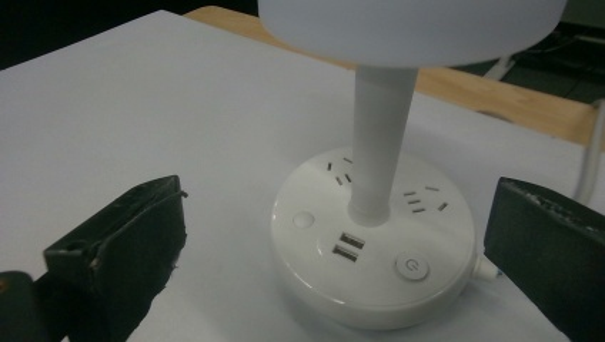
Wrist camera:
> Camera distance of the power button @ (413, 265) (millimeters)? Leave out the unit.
154
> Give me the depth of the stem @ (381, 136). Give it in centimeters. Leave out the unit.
13.1
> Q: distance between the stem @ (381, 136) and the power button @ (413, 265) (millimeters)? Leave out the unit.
70
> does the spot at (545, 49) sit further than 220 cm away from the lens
No.
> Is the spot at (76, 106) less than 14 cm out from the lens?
No.
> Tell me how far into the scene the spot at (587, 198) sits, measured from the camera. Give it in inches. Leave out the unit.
8.2
